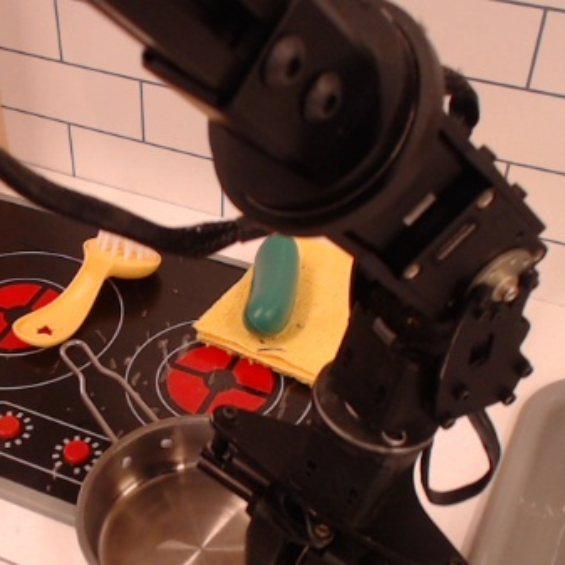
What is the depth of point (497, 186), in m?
0.23
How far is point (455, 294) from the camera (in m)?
0.25
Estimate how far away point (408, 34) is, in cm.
19.7
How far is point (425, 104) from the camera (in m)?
0.19
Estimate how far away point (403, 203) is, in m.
0.23
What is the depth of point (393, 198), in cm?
19.8
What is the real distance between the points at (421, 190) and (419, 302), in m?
0.03
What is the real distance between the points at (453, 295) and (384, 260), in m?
0.02
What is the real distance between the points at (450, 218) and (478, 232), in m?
0.01
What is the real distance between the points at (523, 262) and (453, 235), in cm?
3.5
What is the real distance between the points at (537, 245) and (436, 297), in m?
0.03
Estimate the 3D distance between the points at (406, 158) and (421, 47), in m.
0.02
